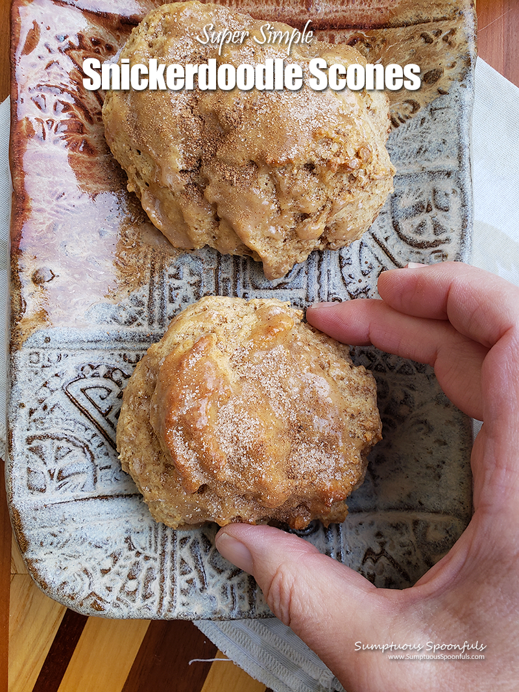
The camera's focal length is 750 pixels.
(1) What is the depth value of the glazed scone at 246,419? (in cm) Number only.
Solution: 22.5
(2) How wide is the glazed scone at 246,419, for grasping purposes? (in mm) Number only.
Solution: 80
